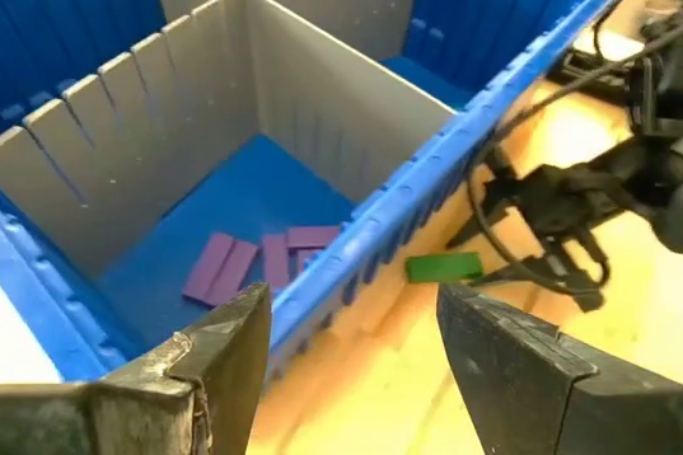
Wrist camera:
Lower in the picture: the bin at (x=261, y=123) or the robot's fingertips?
the robot's fingertips
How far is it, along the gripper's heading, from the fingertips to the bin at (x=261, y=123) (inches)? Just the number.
16.6
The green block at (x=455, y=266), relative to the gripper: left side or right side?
right
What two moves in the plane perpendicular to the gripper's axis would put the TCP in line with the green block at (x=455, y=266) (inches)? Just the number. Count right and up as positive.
(5.0, -5.0)
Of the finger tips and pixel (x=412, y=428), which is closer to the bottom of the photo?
pixel (x=412, y=428)
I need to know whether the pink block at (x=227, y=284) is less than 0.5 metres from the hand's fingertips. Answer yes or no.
yes
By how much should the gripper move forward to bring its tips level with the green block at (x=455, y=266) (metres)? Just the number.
0.295
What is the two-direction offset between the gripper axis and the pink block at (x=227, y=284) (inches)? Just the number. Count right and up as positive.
(-4.2, -5.3)
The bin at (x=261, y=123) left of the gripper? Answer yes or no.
yes
